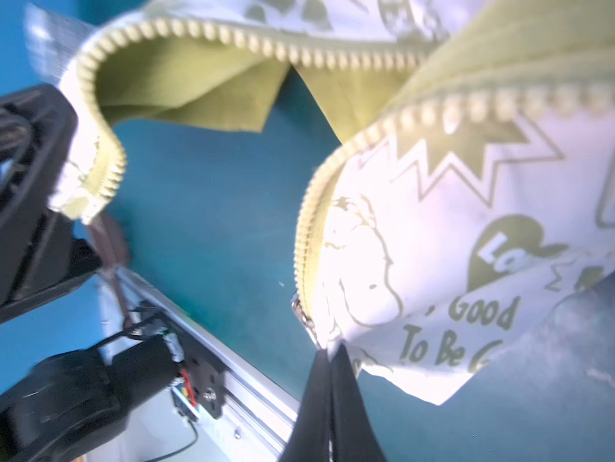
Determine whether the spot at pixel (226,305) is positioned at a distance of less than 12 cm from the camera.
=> No.
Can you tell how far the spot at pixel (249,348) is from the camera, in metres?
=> About 0.280 m.
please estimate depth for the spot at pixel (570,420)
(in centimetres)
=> About 12.2 cm.
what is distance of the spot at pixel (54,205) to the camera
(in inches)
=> About 4.0 in.
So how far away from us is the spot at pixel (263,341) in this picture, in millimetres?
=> About 262 mm.
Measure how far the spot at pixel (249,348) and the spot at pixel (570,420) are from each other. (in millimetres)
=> About 245 mm.
